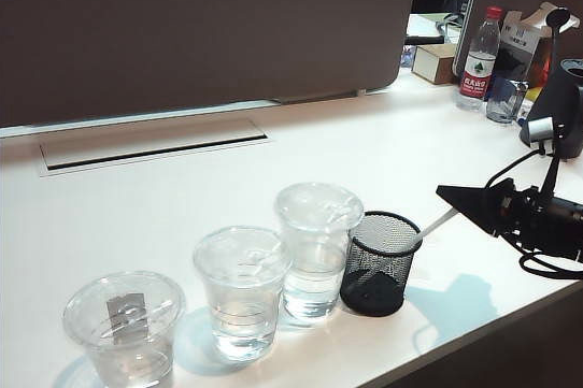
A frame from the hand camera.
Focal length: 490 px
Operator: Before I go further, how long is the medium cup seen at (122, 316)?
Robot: 12.1 centimeters
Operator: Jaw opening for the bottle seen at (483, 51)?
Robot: 6.1 centimeters
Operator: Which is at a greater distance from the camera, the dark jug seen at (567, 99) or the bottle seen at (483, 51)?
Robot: the bottle
